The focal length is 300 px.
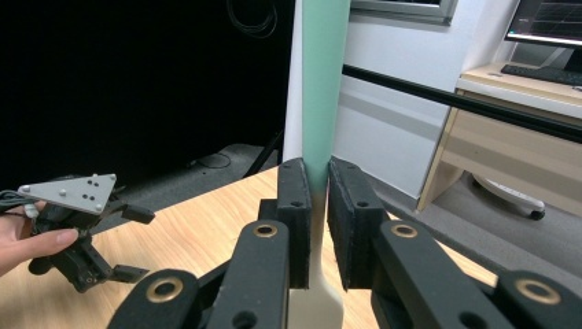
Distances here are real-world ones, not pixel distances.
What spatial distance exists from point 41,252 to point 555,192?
1505 millimetres

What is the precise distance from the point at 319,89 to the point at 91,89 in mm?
1454

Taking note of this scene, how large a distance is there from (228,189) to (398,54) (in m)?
1.138

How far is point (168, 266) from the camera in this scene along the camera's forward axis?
451mm

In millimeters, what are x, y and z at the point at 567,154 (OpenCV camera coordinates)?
(997, -39, 1061)

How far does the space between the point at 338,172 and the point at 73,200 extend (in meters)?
0.323

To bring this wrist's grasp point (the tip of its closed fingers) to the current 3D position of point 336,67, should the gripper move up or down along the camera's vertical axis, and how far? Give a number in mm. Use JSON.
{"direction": "up", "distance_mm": 35}

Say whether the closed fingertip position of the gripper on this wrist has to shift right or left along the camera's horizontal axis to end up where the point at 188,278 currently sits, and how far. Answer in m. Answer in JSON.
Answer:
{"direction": "left", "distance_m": 0.028}

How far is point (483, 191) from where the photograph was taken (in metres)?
1.753

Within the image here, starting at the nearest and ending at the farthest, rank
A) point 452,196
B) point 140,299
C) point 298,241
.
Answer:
point 140,299, point 298,241, point 452,196

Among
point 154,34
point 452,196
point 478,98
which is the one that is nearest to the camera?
point 478,98

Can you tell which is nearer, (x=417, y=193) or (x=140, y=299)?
(x=140, y=299)

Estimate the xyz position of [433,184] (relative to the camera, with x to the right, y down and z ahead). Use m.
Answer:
(0.734, 0.098, 1.520)

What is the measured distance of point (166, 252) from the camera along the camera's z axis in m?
0.474

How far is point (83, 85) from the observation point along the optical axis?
47.56 inches

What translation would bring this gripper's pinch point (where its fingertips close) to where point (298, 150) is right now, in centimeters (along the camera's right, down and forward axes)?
(-0.4, -1.6, 4.6)

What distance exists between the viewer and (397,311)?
6.6 cm

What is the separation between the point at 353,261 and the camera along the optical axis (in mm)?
78

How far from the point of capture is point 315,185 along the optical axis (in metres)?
0.106

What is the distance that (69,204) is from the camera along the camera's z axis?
11.88 inches

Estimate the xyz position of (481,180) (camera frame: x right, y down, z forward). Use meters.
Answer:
(1.087, 0.086, 1.680)

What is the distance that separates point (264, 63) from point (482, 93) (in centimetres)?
112.4

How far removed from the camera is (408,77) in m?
1.386

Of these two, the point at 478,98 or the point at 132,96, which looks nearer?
the point at 478,98

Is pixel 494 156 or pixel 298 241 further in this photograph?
pixel 494 156

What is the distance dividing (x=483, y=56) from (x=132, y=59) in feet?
5.099

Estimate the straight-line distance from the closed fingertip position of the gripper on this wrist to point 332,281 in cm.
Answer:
38.0
